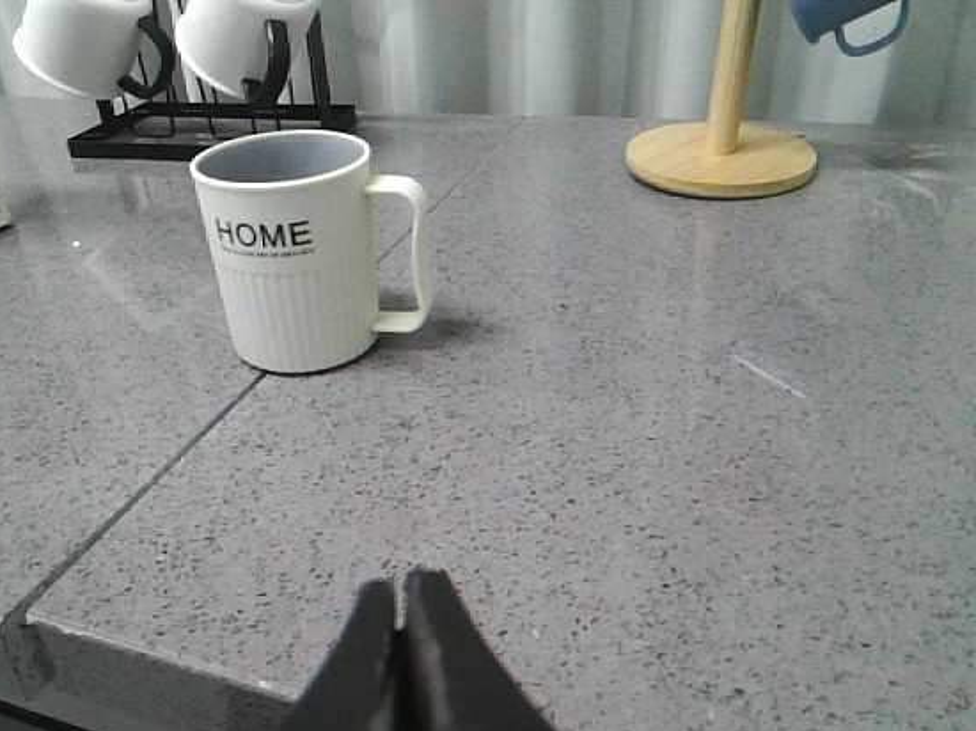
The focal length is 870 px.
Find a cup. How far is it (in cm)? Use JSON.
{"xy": [288, 194], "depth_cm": 36.8}
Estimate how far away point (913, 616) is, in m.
0.275
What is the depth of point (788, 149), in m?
0.609
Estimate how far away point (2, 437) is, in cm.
40.0
